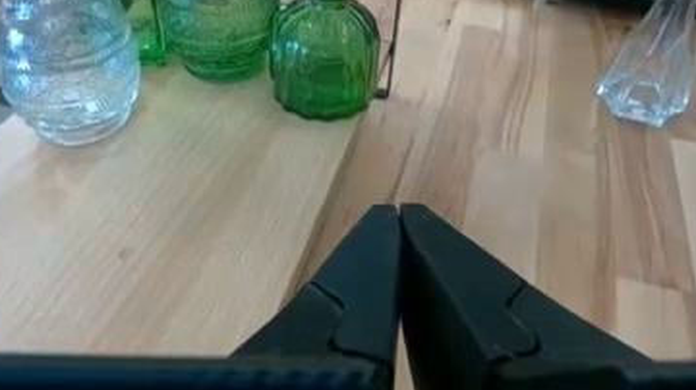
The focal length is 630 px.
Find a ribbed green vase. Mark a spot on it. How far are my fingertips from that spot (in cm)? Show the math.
Where the fingertips would meet: pixel (404, 235), depth ~ 11.0 cm
Ribbed green vase: pixel (327, 35), depth ~ 36.0 cm
Ahead = object depth - fingertip depth = 36.0 - 11.0 = 25.0 cm
Right of the fingertips ~ -2.1 cm
Down from the fingertips ~ -7.1 cm
Total distance = sqrt(ahead**2 + right**2 + down**2) = sqrt(25.0**2 + (-2.1)**2 + (-7.1)**2) = 26.1 cm
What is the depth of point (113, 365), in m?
0.035
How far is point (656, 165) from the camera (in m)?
0.432
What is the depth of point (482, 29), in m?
0.569
